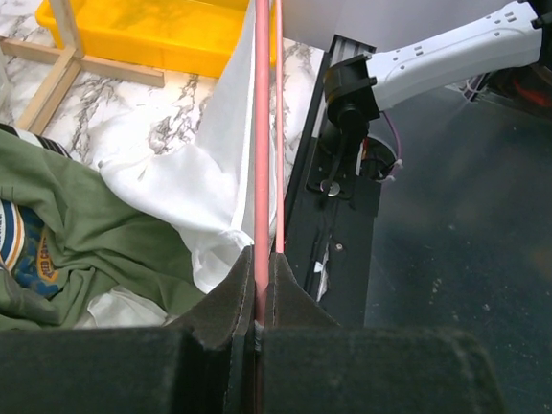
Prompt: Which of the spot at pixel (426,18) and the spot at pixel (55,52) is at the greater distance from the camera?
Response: The spot at pixel (426,18) is the more distant one.

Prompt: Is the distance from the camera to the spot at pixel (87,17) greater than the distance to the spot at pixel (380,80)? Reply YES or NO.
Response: YES.

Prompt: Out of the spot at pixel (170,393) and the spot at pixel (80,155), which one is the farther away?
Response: The spot at pixel (80,155) is further.

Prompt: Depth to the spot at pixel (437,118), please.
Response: About 27.7in.

